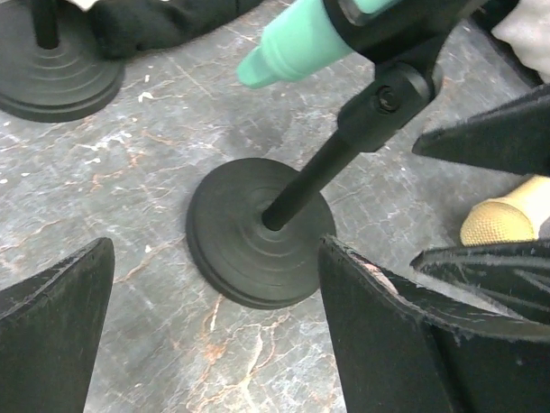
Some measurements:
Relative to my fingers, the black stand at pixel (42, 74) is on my left.
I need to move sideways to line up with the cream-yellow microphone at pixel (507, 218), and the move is 8.9 inches right.
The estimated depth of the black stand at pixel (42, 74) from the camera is 10.7 inches.
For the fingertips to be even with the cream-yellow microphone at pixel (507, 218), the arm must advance 3.8 inches.
